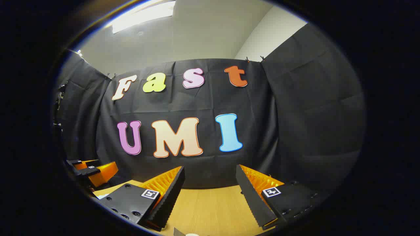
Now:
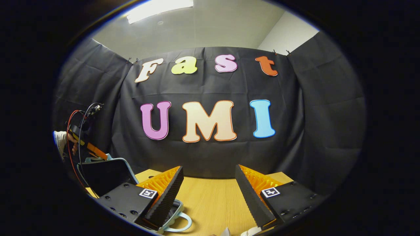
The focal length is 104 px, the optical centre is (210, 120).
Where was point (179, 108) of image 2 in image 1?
[149, 126]
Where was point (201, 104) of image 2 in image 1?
[168, 122]
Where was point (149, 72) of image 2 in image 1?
[123, 89]
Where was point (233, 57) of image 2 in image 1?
[201, 71]
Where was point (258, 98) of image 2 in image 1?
[224, 112]
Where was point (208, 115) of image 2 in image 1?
[175, 133]
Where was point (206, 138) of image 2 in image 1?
[174, 154]
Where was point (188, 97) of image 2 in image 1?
[157, 115]
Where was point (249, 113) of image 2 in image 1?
[214, 128]
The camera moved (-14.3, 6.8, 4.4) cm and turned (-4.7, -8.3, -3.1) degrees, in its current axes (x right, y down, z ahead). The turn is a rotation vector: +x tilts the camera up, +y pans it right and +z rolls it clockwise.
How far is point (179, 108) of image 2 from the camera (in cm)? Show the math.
Match in image 1: (149, 126)
Lens distortion: too large to triangulate
Depth by eye ≈ 73.6 cm
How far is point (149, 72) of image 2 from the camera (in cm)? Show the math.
Match in image 1: (123, 89)
Lens distortion: too large to triangulate
Depth by eye ≈ 81.5 cm
